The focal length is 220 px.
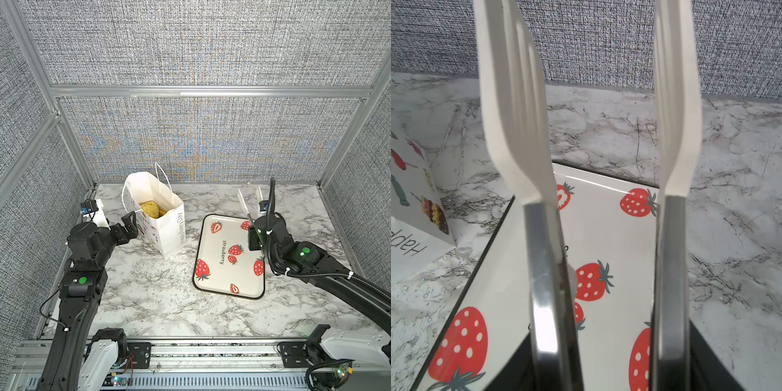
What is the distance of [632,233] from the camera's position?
0.333m

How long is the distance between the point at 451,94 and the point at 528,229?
57.4 cm

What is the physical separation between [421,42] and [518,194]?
66.3 centimetres

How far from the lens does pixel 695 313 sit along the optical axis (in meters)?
0.279

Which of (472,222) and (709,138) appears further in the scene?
(709,138)

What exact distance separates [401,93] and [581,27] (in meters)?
0.420

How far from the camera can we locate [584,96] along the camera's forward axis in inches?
19.13

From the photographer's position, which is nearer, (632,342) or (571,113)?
(632,342)

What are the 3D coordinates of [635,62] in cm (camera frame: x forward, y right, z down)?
(46.7, 10.9, -27.8)

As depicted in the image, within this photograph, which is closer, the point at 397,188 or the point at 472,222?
the point at 397,188

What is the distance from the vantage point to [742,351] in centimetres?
25.4

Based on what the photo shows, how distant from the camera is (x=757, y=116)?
415mm

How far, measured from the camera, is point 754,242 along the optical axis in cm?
30.7

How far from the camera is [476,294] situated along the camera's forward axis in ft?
1.041

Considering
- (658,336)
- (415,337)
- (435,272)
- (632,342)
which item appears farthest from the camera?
(435,272)

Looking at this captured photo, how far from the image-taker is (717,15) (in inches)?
14.30

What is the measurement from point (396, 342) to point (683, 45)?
0.420 meters

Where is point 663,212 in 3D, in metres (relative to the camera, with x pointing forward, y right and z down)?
(0.062, 0.023, 0.005)

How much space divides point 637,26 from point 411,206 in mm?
465

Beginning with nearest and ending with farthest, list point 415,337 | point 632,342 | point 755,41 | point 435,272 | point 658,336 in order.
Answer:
point 658,336 → point 632,342 → point 415,337 → point 435,272 → point 755,41

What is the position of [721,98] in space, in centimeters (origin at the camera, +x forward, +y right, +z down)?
(44.7, 30.3, -20.4)

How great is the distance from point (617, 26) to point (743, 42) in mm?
253

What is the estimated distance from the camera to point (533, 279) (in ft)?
0.221
